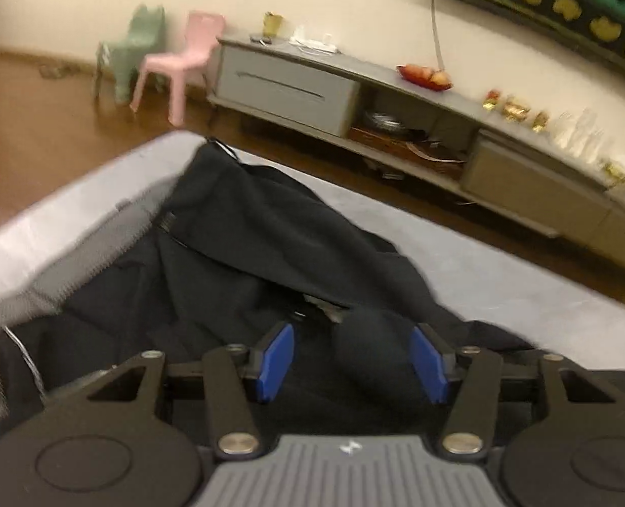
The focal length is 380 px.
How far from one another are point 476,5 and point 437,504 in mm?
1584

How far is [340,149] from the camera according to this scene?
1718mm

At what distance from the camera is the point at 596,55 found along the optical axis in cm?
100.9

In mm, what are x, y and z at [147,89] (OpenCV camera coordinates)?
(-1009, -967, 1979)

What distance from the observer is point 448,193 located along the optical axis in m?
1.59

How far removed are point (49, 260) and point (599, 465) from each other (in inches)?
15.59

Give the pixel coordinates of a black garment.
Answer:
(247, 250)

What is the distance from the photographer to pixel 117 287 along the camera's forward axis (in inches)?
11.37

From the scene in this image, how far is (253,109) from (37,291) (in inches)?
54.40

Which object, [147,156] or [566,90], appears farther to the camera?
[566,90]

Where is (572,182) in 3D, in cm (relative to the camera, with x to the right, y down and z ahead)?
(91.1, -25.2, 109.9)

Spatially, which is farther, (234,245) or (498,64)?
(498,64)

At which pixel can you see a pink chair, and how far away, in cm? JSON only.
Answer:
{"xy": [181, 58], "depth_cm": 161.4}

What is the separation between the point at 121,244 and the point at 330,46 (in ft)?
5.03

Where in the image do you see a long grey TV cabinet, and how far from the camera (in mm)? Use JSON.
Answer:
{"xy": [400, 114], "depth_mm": 1496}

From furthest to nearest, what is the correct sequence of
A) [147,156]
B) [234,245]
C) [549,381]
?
1. [147,156]
2. [234,245]
3. [549,381]

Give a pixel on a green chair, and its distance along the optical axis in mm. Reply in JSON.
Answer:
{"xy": [133, 49], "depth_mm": 1658}

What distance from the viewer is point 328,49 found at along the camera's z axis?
151.0 centimetres

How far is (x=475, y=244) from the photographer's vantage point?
470 mm

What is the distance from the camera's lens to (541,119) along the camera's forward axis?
4.273ft

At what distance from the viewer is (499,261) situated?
45.2cm
